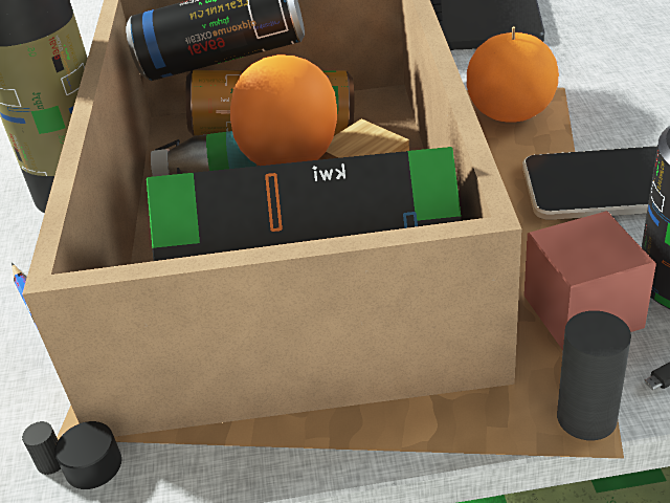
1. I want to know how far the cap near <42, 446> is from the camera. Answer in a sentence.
It's about 50.4 cm away.
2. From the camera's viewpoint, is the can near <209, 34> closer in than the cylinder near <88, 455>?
No
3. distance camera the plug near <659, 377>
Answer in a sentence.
The plug near <659, 377> sits about 52.1 cm away.
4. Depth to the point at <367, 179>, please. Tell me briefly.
49.6 cm from the camera.
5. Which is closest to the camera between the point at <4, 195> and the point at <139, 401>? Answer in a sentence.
It looks like the point at <139, 401> is nearer.
